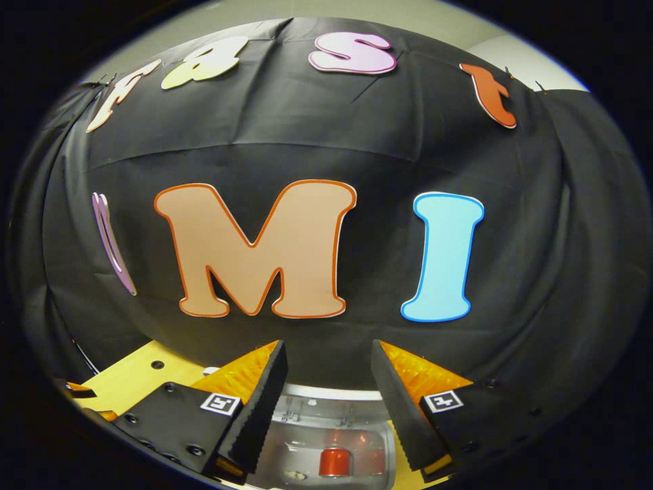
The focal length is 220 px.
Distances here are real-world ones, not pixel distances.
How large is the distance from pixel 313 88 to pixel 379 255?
372 millimetres

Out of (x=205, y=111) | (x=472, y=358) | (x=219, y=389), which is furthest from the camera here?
(x=472, y=358)

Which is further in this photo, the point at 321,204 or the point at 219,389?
the point at 321,204

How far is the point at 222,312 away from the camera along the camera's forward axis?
14.90 inches

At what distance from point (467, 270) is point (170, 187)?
0.59 meters

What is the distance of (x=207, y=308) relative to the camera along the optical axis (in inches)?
14.65

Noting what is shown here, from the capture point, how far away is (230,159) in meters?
0.31

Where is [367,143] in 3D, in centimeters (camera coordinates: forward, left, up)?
(32.2, -6.7, 19.1)

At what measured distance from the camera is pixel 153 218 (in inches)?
12.47

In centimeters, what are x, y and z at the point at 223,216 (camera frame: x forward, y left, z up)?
(32.1, 16.6, 5.4)

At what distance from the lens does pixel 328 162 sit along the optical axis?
0.32 m

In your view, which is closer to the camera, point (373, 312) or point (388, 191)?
point (388, 191)

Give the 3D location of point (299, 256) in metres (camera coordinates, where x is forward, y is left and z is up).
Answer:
(0.350, 0.043, -0.020)

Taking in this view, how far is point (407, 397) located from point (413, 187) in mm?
358

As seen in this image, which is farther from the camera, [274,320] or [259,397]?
[274,320]

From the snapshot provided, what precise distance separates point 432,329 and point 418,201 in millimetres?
289

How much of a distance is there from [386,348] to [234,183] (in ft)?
1.08

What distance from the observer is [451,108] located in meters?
0.31

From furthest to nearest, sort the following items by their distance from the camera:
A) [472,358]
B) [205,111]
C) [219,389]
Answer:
[472,358], [205,111], [219,389]

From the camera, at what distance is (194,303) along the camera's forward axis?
366mm

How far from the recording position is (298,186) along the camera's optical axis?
0.32m

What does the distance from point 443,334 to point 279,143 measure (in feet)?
1.70

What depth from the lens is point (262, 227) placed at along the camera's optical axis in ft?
1.09
